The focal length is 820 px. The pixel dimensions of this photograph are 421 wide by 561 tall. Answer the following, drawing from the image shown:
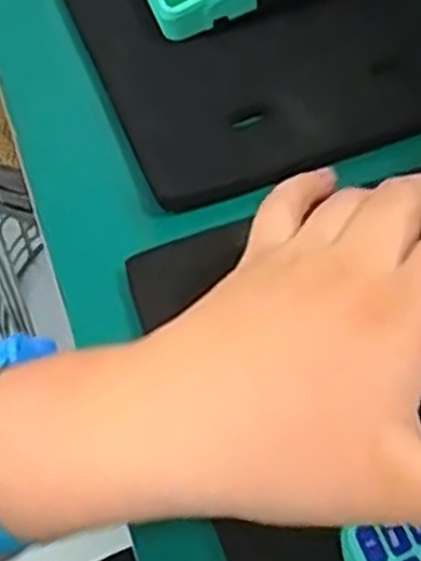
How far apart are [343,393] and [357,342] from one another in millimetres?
15

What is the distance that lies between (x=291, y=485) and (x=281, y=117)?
210 millimetres

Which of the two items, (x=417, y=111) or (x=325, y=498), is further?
(x=417, y=111)

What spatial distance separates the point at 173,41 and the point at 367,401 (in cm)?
25.4

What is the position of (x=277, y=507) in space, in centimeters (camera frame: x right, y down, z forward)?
(1.9, 6.4, 23.3)

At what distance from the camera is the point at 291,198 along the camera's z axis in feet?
0.97

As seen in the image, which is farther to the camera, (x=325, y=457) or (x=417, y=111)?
(x=417, y=111)

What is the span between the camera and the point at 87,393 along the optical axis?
0.801ft

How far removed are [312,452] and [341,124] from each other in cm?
20.8

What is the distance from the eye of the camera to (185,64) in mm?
417

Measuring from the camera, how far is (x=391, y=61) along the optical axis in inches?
16.31

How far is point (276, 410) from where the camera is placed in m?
0.23

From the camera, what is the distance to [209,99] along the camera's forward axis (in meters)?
0.40

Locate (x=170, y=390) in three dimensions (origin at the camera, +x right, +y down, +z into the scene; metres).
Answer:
(-0.012, 0.032, 0.239)

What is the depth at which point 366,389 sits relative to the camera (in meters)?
0.23

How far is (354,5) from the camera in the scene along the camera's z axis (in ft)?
1.41

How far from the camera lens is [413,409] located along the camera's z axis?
0.754ft

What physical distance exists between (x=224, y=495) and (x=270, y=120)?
0.689ft

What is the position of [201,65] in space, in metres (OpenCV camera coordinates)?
(-0.004, -0.110, 0.415)

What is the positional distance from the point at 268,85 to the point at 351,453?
22.4 centimetres
